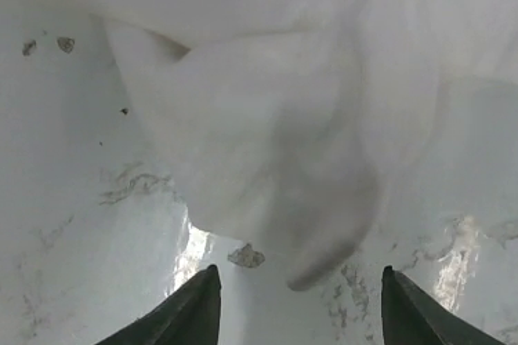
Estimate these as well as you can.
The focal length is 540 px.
Estimate how far the cloth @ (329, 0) sits to the left or right of the gripper tips. Report lengths in inches.
0.4 inches to the right
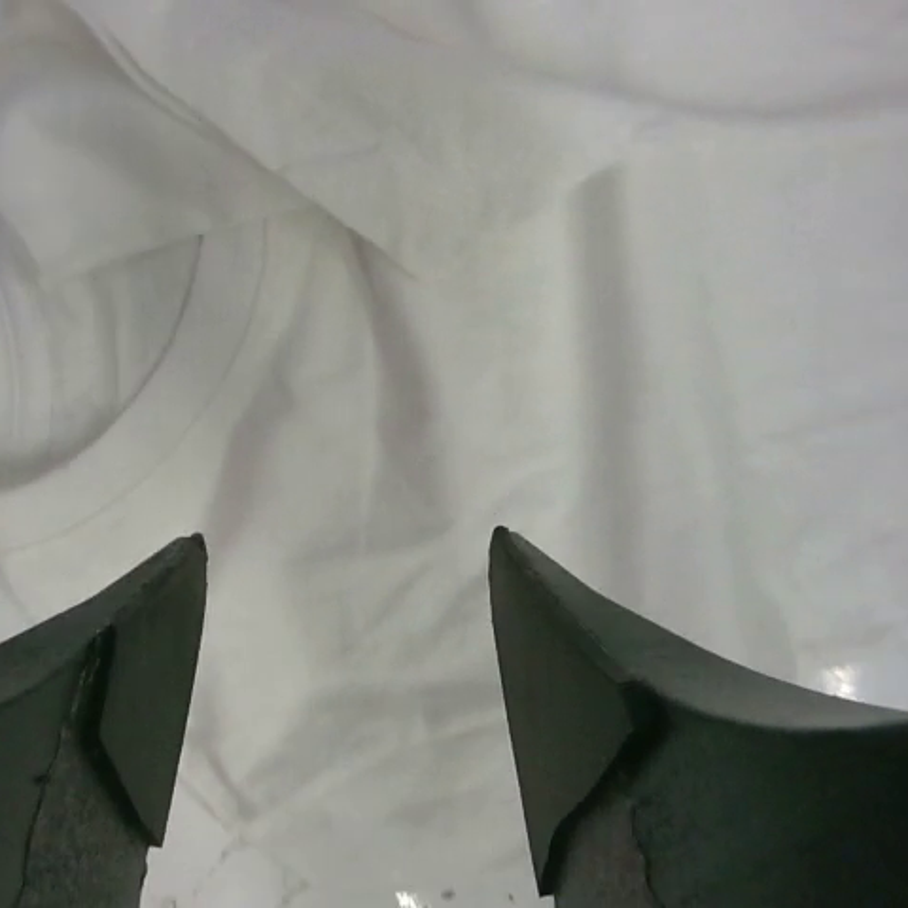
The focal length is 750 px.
Estimate how far the cloth @ (339, 288) sits to the left or right of the gripper tips. Report lengths in inches.
0.1 inches to the left
